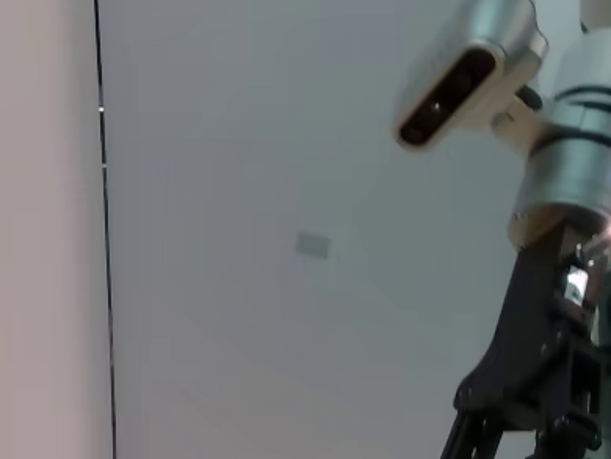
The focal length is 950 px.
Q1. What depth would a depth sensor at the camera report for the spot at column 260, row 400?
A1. Approximately 834 millimeters.

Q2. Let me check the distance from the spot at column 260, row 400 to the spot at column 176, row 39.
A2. Approximately 331 millimeters.

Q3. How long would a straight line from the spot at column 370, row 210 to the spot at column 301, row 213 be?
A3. Approximately 61 millimeters.

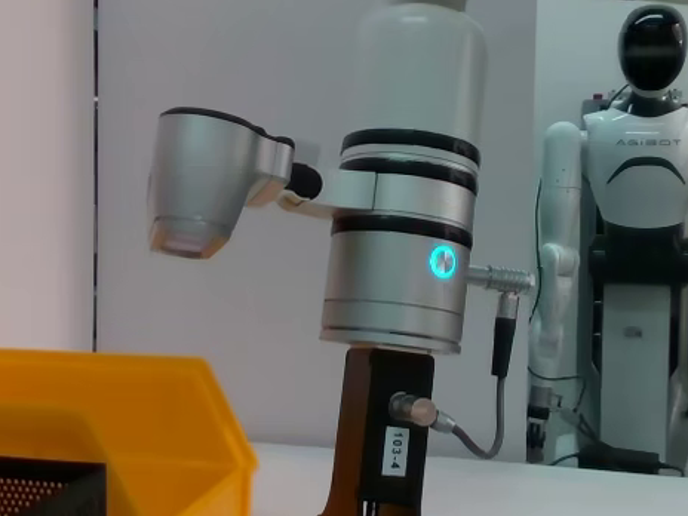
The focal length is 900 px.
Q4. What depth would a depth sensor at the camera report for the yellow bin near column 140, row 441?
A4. Approximately 529 millimeters.

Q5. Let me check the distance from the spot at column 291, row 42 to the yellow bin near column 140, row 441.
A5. Approximately 397 millimeters.

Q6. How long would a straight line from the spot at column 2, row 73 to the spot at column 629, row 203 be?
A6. Approximately 1736 millimeters.

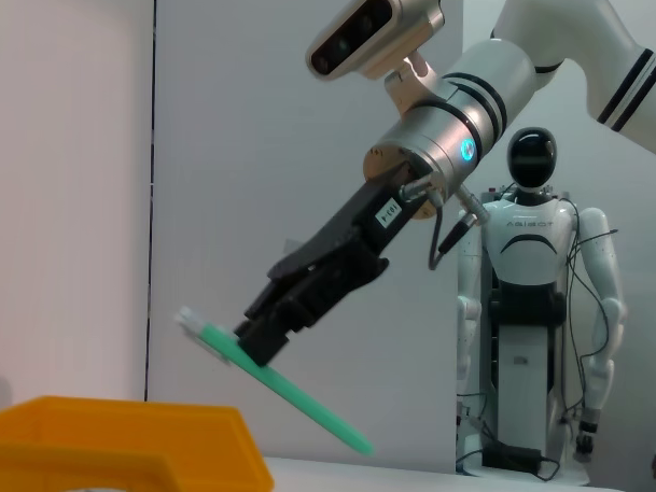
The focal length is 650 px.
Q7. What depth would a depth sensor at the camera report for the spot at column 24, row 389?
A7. Approximately 640 millimeters.

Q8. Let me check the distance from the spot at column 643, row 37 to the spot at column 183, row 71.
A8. Approximately 2098 millimeters.

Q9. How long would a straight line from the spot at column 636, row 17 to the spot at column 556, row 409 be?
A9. Approximately 1434 millimeters.

